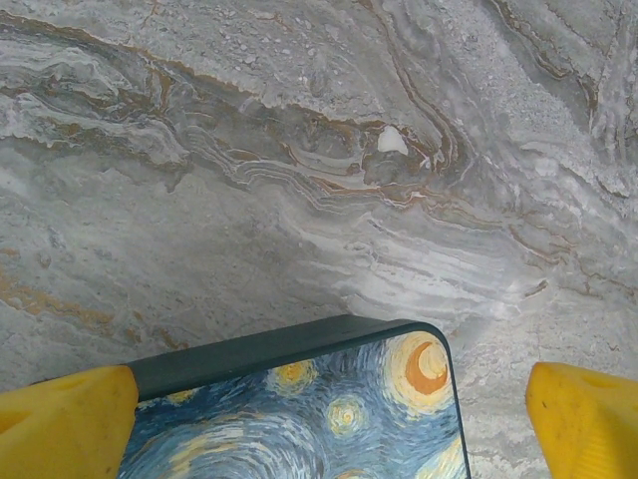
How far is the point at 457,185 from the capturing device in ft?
0.856

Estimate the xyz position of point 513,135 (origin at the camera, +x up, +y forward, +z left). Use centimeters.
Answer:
(7.6, 28.5, -14.4)

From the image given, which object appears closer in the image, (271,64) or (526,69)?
(271,64)

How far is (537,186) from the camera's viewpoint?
28.9 centimetres

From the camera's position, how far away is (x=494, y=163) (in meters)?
0.275

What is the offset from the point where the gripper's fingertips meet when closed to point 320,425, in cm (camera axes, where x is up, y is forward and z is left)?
(-2.9, 4.0, 0.1)

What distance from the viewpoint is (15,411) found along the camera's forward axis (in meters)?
0.071

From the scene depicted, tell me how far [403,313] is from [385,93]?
138mm

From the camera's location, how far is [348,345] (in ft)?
0.458

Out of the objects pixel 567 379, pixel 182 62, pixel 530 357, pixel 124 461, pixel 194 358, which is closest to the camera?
pixel 567 379

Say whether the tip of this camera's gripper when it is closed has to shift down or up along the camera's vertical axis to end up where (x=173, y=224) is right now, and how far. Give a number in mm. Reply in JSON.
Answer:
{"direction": "up", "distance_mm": 42}

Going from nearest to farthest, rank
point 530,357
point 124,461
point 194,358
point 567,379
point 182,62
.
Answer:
point 567,379, point 124,461, point 194,358, point 182,62, point 530,357

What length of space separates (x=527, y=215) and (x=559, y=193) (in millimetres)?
40

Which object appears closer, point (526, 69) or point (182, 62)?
point (182, 62)

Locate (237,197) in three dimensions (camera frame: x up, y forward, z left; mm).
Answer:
(22, 207, 42)

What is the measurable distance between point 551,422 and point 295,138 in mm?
180

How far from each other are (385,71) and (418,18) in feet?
0.167

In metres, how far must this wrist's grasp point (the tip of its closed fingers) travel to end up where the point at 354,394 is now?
0.051

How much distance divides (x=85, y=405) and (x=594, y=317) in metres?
0.341

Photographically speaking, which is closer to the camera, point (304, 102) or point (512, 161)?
point (304, 102)

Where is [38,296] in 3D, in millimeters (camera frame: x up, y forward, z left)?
(-25, 171, 123)

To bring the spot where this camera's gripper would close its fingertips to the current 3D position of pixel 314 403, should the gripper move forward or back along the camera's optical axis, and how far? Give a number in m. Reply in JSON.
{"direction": "forward", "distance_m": 0.040}

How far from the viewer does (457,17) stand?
0.275m

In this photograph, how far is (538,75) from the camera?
300mm

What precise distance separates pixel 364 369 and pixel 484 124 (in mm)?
212

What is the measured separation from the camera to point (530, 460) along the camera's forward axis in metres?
0.258

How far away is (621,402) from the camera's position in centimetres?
6.9
